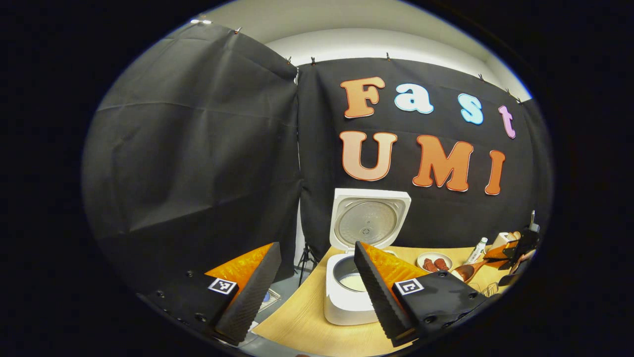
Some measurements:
What's the camera's distance to the rice cooker at pixel 357,285 in inches?
Answer:
16.8 inches.
What's the camera's distance to the surface at 331,153 in inches?
Answer:
39.6 inches.
What's the camera's distance to the surface at 442,135 in inches?
Answer:
25.8 inches.
What's the camera's distance to the surface at 354,229 in inches?
Answer:
18.6 inches.
